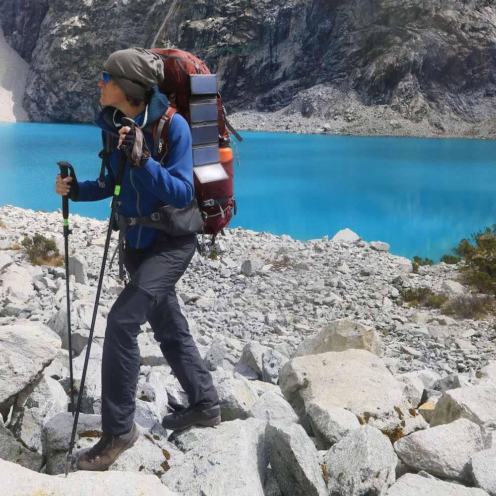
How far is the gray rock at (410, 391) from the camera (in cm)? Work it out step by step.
Endpoints: (397, 374), (417, 407)
True size ~ 38.7 cm
Apparent size = sqrt((417 - 397)**2 + (407 - 374)**2) = 39 px
Focal length ~ 490 px
Distance = focal length * true size / apparent size = 490 * 38.7 / 39 = 486.2 cm
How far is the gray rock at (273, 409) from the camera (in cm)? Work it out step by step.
Endpoints: (251, 407), (298, 421)
True size ~ 36.9 cm
Apparent size = sqrt((298 - 251)**2 + (421 - 407)**2) = 49 px
Distance = focal length * true size / apparent size = 490 * 36.9 / 49 = 369.0 cm
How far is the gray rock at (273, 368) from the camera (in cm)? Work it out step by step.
Endpoints: (277, 351), (263, 381)
True size ~ 33.9 cm
Apparent size = sqrt((277 - 263)**2 + (381 - 351)**2) = 33 px
Distance = focal length * true size / apparent size = 490 * 33.9 / 33 = 503.4 cm
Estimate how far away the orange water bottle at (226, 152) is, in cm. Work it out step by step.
Endpoints: (223, 143), (223, 162)
True size ~ 13.8 cm
Apparent size = 162 - 143 = 19 px
Distance = focal length * true size / apparent size = 490 * 13.8 / 19 = 355.9 cm
